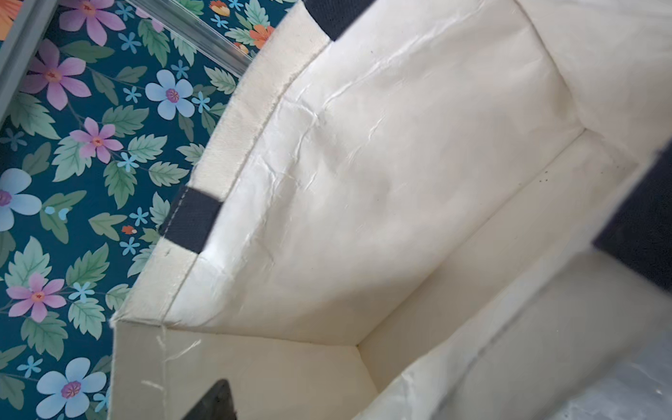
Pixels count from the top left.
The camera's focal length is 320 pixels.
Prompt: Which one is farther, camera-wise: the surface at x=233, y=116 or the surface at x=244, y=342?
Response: the surface at x=244, y=342

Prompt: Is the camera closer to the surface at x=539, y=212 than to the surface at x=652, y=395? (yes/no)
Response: no

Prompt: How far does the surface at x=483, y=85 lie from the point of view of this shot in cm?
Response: about 22.4 centimetres

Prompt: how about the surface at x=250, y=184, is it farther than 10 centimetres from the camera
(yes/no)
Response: yes

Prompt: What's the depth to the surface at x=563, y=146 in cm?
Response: about 28.5 centimetres

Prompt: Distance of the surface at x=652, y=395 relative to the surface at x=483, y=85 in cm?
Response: about 22.5 centimetres

